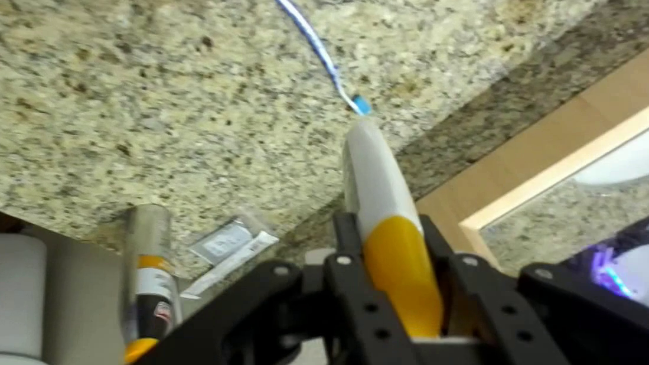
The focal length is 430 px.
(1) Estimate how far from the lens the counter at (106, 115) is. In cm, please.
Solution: 42.3 cm
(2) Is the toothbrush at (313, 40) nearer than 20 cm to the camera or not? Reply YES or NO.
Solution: NO
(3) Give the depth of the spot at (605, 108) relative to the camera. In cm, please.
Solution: 43.3 cm
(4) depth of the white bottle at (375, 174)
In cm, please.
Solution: 16.6 cm
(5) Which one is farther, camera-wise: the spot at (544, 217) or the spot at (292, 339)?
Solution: the spot at (544, 217)
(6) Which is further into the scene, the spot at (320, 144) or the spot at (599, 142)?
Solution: the spot at (320, 144)
